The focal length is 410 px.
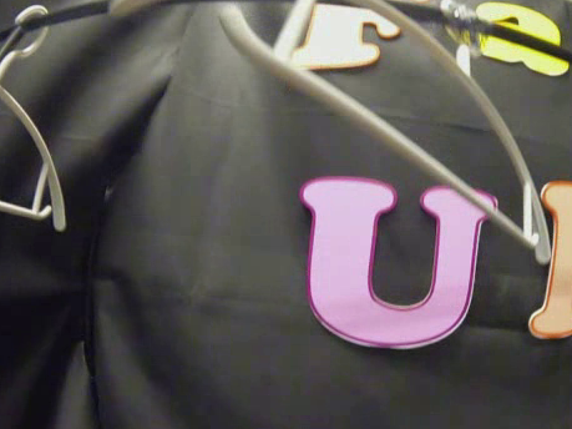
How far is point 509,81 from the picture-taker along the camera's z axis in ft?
1.991

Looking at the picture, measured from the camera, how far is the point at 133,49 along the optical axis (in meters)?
0.592

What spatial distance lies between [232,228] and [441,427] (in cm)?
46.1

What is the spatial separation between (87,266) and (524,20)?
96.7 cm

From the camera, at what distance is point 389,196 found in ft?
1.868

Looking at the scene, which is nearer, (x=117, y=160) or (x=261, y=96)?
(x=117, y=160)

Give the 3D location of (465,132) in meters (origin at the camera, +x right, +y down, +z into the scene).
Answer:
(0.271, -0.157, 0.576)

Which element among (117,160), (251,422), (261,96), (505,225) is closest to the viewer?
(505,225)

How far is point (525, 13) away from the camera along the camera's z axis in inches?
26.40

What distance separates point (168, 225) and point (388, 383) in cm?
41.4

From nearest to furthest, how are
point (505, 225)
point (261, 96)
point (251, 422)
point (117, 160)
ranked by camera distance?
1. point (505, 225)
2. point (251, 422)
3. point (117, 160)
4. point (261, 96)

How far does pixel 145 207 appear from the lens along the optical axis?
58.4 centimetres

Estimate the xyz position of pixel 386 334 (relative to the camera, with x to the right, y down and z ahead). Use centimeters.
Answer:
(13.7, 19.0, 51.7)

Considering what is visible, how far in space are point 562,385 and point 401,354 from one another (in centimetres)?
28.2

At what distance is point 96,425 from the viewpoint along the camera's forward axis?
0.499 metres

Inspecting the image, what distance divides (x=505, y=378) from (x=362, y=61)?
644 mm

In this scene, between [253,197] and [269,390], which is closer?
[269,390]

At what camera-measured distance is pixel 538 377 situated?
1.526 feet

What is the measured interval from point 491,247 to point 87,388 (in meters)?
0.670

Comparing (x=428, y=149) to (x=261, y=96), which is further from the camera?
(x=261, y=96)

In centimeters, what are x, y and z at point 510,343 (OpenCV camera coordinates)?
(32.3, 21.0, 48.3)

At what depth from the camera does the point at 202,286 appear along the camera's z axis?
0.555 metres

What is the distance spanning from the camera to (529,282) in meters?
0.494
